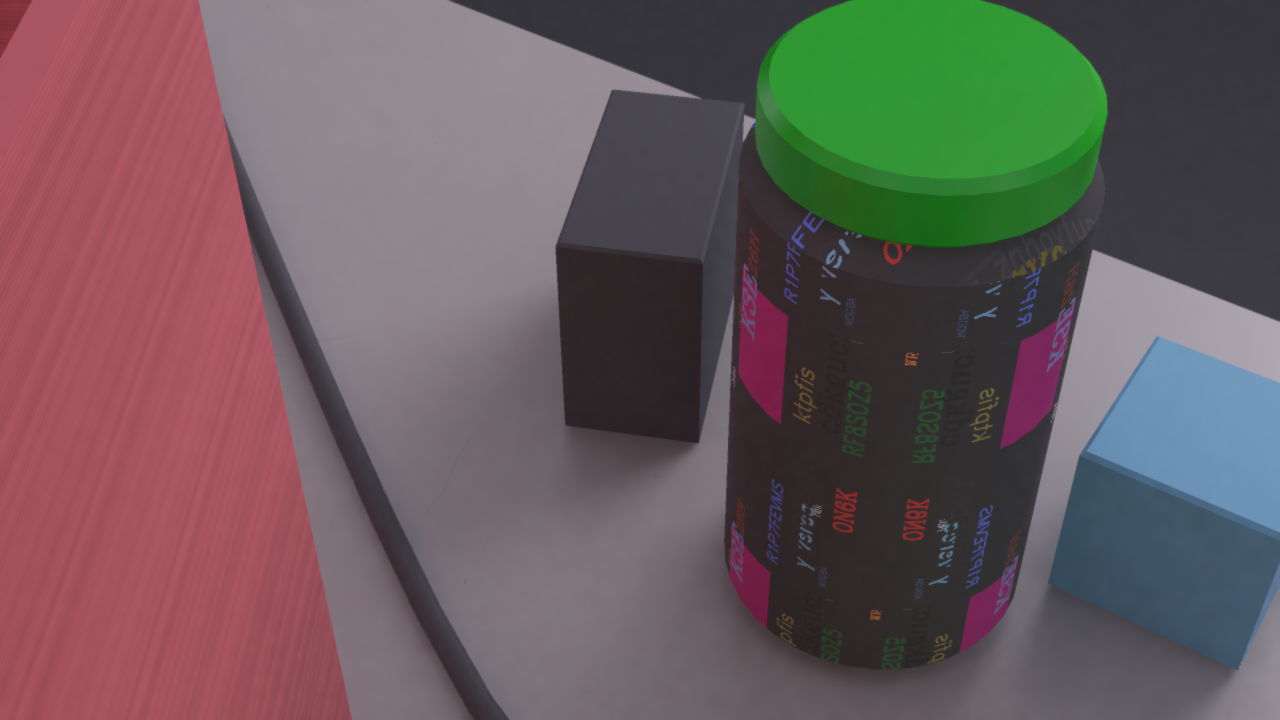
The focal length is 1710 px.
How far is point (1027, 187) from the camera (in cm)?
28.9
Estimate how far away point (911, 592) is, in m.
0.355
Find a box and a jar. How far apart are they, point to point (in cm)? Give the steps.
Box: at (649, 265), depth ≈ 39.3 cm
Jar: at (903, 319), depth ≈ 30.3 cm
Offset across the image ≈ 4.7 cm
Depth offset = 39.3 - 30.3 = 9.0 cm
Straight-line distance = √(offset across the image² + depth offset²) = √(4.7² + 9.0²) = 10.2 cm
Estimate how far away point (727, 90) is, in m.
1.614
